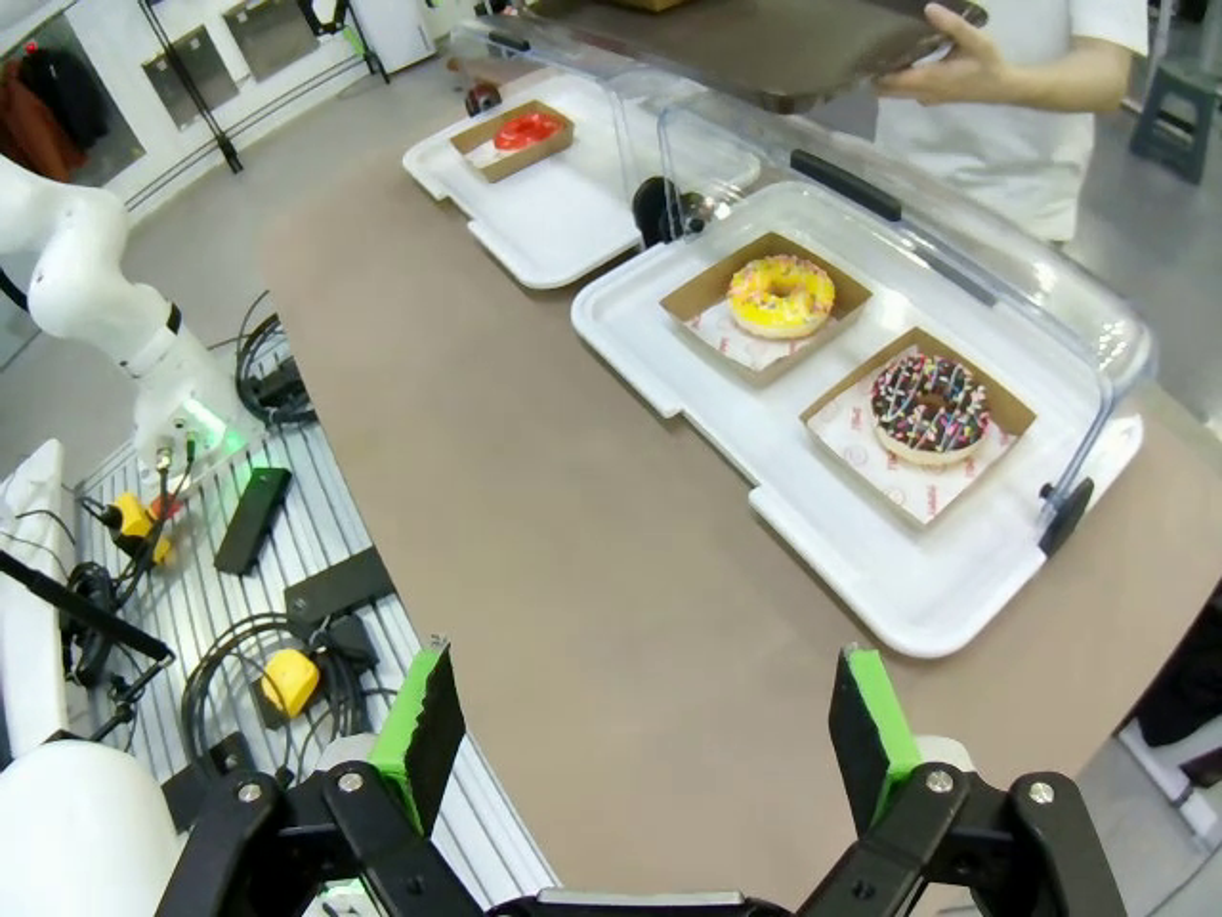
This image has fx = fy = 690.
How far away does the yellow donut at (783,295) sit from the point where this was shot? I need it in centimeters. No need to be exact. Close to 59 centimeters.
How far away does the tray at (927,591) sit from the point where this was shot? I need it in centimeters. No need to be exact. Close to 43 centimeters.
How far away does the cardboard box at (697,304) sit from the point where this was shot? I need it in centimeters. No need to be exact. Close to 62 centimeters.
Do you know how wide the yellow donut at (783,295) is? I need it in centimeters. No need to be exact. About 9 centimeters.
